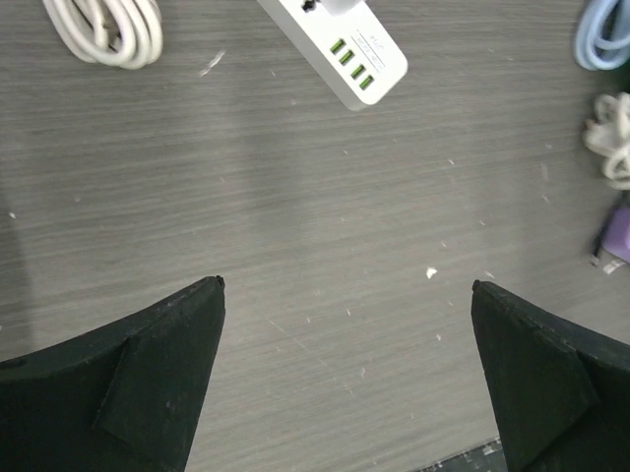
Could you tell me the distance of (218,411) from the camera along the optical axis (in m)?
0.335

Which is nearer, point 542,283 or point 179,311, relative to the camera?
point 179,311

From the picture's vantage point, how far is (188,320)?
121 mm

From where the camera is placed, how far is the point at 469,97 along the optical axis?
14.18 inches

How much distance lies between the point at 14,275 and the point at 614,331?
561 mm

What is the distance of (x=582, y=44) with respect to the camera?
379 mm

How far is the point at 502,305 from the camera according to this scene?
0.115m

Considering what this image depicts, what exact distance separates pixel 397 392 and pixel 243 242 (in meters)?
0.195

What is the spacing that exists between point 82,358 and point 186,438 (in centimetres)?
5.0

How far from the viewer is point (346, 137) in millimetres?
335

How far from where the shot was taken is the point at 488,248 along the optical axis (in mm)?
386

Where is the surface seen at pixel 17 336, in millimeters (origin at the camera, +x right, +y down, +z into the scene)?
(-192, 65, 291)

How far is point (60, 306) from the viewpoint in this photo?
0.971ft

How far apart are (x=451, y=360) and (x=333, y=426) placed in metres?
0.125

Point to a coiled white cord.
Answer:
[105,29]

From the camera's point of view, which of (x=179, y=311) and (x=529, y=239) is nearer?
(x=179, y=311)

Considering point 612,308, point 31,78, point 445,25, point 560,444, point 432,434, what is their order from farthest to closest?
1. point 612,308
2. point 432,434
3. point 445,25
4. point 31,78
5. point 560,444

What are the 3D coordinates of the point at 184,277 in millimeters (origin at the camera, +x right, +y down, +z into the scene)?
(-93, 30, 315)
